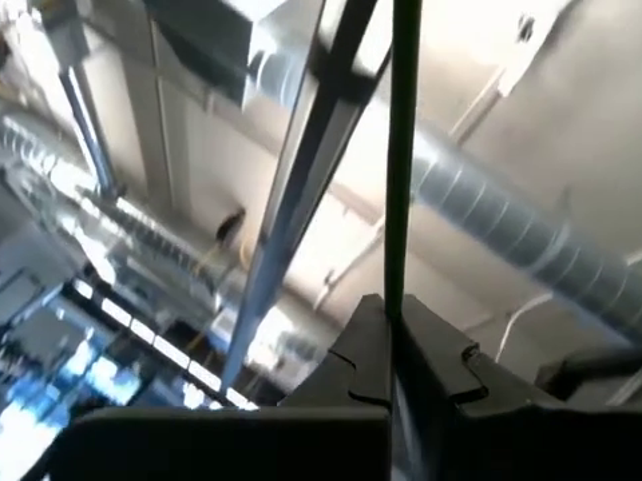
Question: how far away is the point at (107, 22) from the camera in this shot
Answer: approximately 303 centimetres

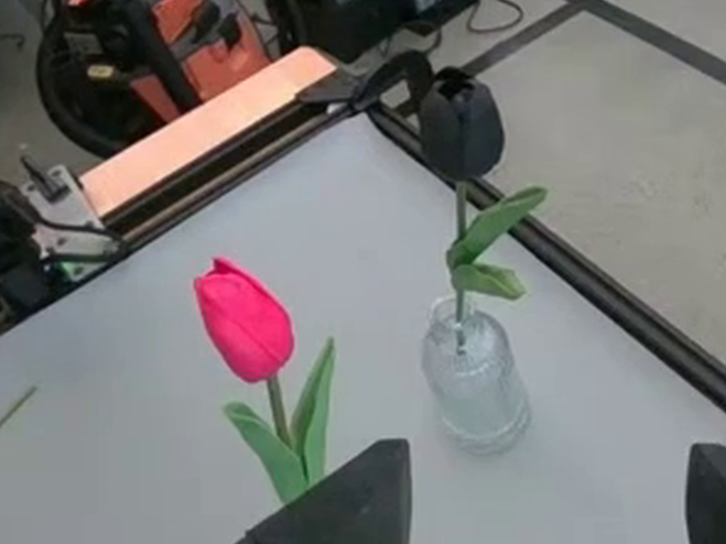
Question: how far away is the point at (511, 265) from the camera in this shot
Answer: approximately 66 centimetres

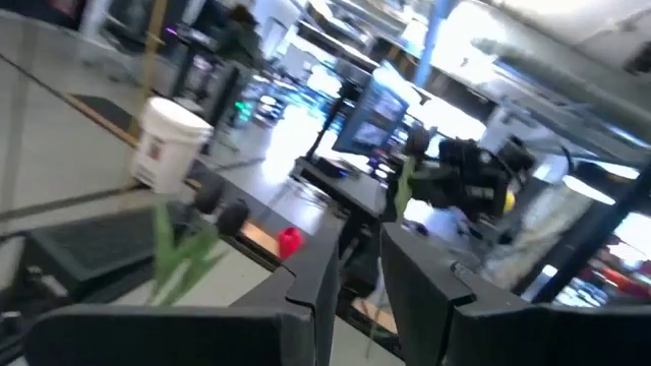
Question: how far away is the point at (467, 272) from the camera in this shot
Answer: approximately 7 centimetres

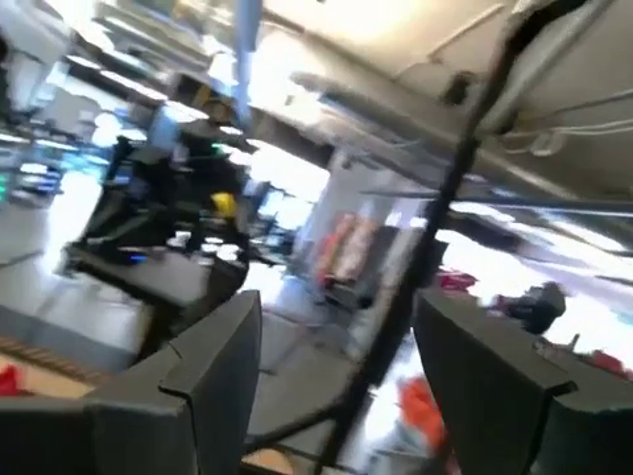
Question: how far away is the point at (100, 339) from the camera in this shot
Answer: approximately 285 centimetres

